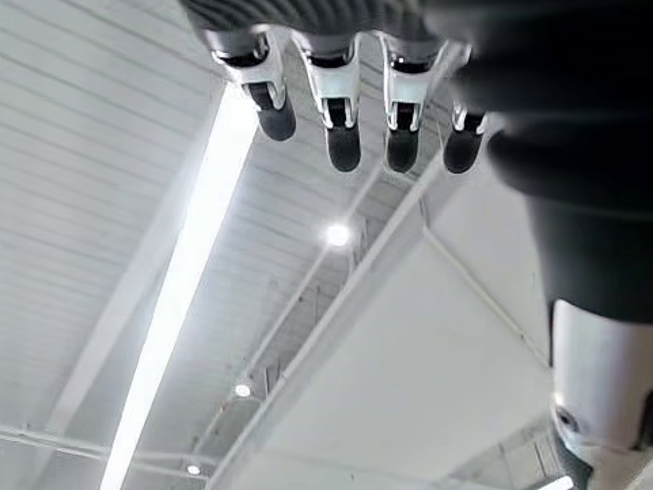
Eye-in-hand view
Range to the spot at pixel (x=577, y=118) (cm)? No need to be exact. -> The spot at pixel (x=577, y=118) sits about 5 cm away.
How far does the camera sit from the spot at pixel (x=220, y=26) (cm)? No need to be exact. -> Its depth is about 10 cm.
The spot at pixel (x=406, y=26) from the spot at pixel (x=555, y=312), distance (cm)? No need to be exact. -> Roughly 7 cm in a straight line.
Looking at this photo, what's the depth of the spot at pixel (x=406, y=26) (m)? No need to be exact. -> Looks like 0.09 m.
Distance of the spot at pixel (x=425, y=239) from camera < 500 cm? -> yes
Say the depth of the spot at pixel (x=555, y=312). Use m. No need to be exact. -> I'd say 0.07 m.
